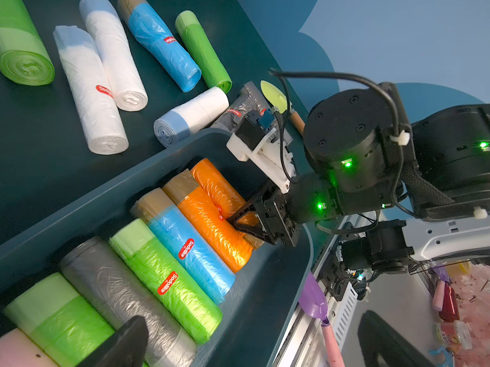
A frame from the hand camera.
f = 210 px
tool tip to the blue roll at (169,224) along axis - 0.140 m
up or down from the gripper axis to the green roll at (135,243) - down
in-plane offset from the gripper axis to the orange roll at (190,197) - left: 0.080 m, down: 0.035 m
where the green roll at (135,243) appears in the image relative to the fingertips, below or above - above
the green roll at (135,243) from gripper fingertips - 0.172 m
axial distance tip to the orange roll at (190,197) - 0.179 m
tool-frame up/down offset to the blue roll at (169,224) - down: 0.049 m
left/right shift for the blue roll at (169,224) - left: 0.096 m
